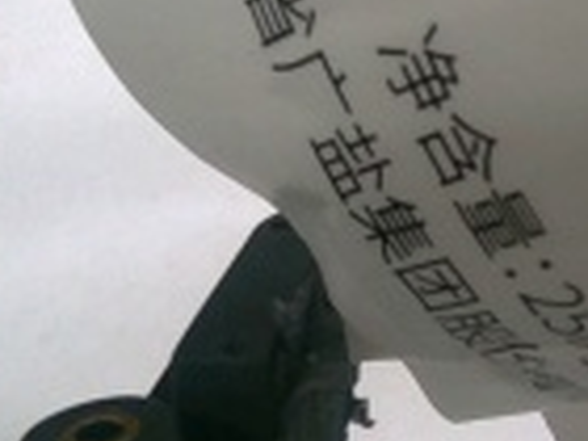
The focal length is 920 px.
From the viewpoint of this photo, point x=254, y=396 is 7.6 centimetres away.
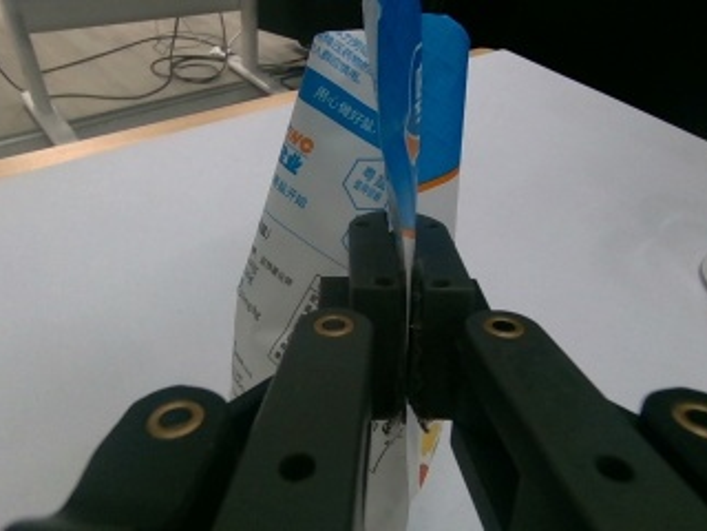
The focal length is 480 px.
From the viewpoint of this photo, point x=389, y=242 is 10.2 centimetres away.
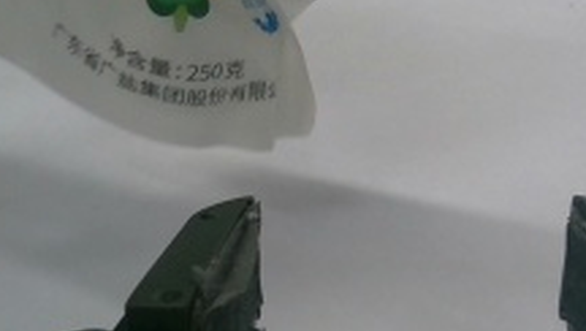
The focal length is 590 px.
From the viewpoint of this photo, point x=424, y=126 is 24.1 centimetres away.
